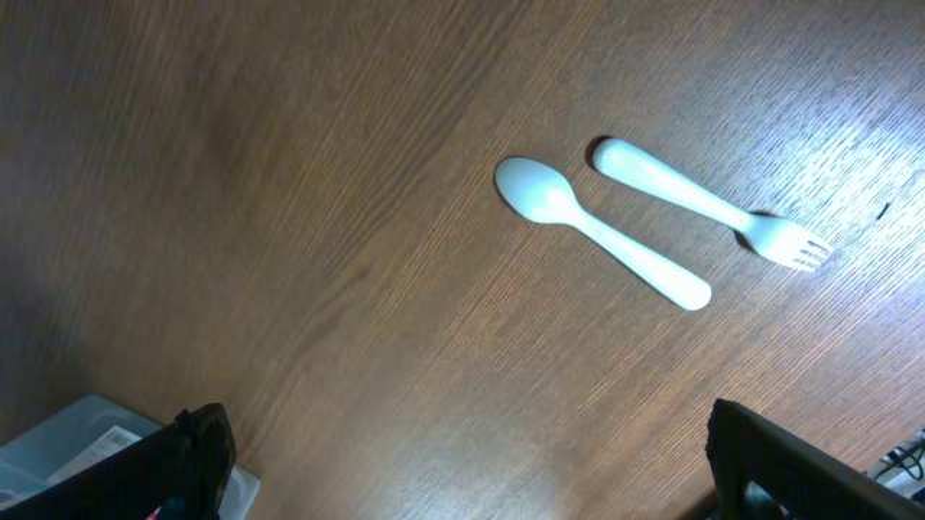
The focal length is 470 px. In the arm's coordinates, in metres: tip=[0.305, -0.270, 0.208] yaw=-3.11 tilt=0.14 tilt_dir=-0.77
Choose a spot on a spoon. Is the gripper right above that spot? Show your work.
Spoon: pixel (535, 188)
Where the gripper would land: (493, 204)
Offset right in the picture ≈ 0.025 m
Offset up in the picture ≈ 0.012 m
Picture right, in the arm's axes = (cos(yaw), sin(yaw)) = (cos(-3.11), sin(-3.11)) = (-1.000, -0.032)
Picture up, in the arm's axes = (-sin(yaw), cos(yaw)) = (0.032, -1.000)
Move = offset right · picture right + offset up · picture up = 0.025 · (-1.000, -0.032) + 0.012 · (0.032, -1.000) = (-0.025, -0.013) m
Goal = tip + move = (0.305, -0.270) + (-0.025, -0.013) = (0.280, -0.283) m
Distance to move = √((-0.025)² + (-0.013)²) = 0.028 m
Lined up (within 0.02 m)? 0.028 ≥ 0.02, so no
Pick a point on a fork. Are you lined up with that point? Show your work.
Fork: pixel (785, 243)
Where the gripper would land: (493, 204)
Offset right in the picture ≈ 0.175 m
Offset up in the picture ≈ -0.018 m
Picture right, in the arm's axes = (cos(yaw), sin(yaw)) = (cos(-3.11), sin(-3.11)) = (-1.000, -0.032)
Picture up, in the arm's axes = (-sin(yaw), cos(yaw)) = (0.032, -1.000)
Move = offset right · picture right + offset up · picture up = 0.175 · (-1.000, -0.032) + (-0.018) · (0.032, -1.000) = (-0.176, 0.012) m
Goal = tip + move = (0.305, -0.270) + (-0.176, 0.012) = (0.129, -0.258) m
Distance to move = √((-0.176)² + 0.012²) = 0.176 m
Lined up (within 0.02 m)? 0.176 ≥ 0.02, so no
